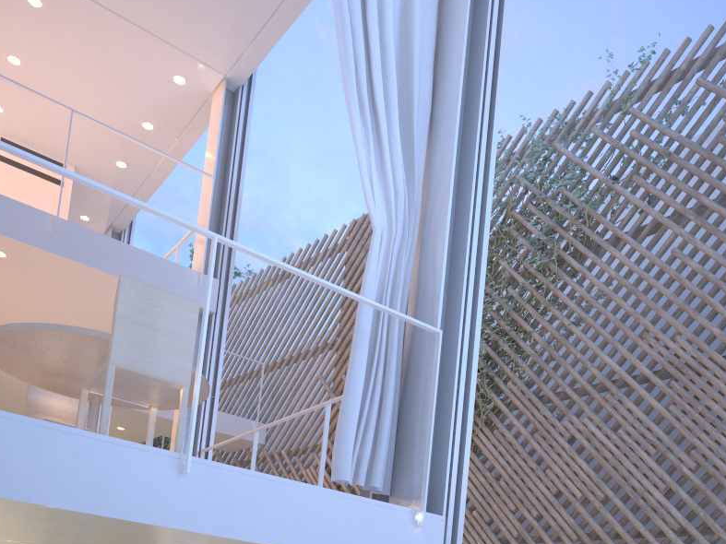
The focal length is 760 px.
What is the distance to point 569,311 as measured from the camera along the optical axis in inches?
169

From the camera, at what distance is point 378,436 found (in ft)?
6.84

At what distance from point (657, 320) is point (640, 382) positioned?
30 cm

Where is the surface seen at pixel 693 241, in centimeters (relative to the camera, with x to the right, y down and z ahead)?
(153, -14, 382)

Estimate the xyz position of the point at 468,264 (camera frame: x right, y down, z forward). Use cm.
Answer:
(30, -2, 235)

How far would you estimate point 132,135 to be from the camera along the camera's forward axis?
16.2 ft

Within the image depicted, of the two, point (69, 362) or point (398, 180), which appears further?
point (398, 180)

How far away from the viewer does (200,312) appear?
394 cm

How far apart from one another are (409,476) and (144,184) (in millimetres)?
3744

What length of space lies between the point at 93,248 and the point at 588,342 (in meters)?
2.39

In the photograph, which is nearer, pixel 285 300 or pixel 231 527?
pixel 231 527

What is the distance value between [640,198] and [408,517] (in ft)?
9.25

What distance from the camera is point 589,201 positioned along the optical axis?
4.37 m

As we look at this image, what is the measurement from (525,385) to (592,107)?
1.56 metres

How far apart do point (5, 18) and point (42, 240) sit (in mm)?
1221

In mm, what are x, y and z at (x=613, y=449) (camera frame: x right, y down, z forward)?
(1214, 795, 3626)

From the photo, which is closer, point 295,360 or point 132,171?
point 132,171

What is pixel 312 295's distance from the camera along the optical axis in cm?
634

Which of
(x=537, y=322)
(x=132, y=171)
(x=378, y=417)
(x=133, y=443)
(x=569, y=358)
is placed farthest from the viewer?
(x=569, y=358)

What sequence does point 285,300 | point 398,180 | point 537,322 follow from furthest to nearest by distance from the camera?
1. point 285,300
2. point 537,322
3. point 398,180

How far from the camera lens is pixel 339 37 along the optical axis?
2.46 metres

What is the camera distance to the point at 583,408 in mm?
3870

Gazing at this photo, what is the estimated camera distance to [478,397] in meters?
4.46
